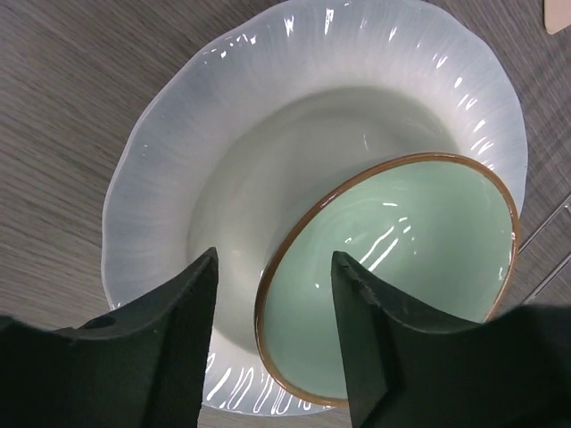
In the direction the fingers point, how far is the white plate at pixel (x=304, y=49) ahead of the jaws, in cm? 4 centimeters
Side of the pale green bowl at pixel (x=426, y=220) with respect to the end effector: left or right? right
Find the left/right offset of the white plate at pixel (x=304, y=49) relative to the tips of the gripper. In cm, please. right: 1 centimeter
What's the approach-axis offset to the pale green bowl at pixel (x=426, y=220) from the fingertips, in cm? 2 centimeters
